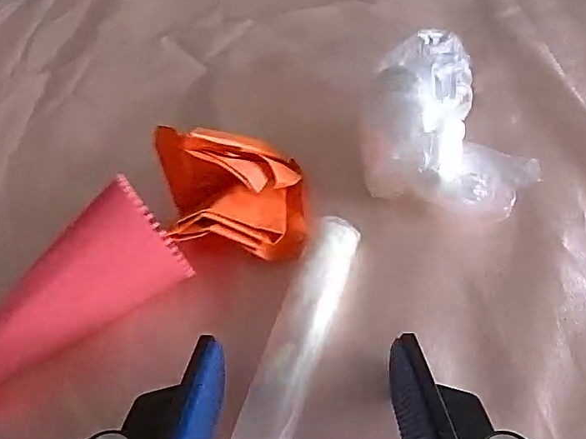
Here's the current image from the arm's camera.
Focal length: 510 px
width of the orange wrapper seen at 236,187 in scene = 3.0 cm.
